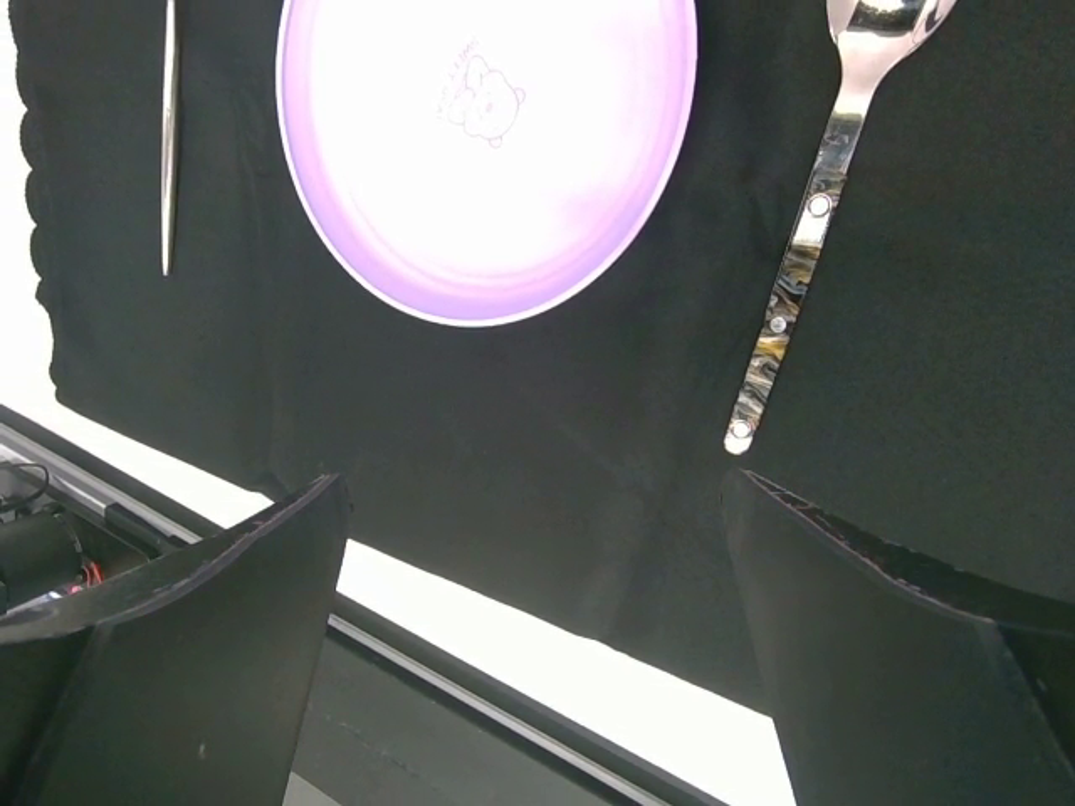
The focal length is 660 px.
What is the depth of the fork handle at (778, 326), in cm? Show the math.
True size ≈ 15.0 cm
Edge pixels: (736, 454), (856, 93)
Size in the image = √((856 - 736)² + (454 - 93)²) = 380 px
Distance from the camera = focal length × true size / size in the image = 660 × 15.0 / 380 = 26.1 cm
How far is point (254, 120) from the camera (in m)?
0.37
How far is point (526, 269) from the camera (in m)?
0.31
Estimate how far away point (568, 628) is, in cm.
35.3
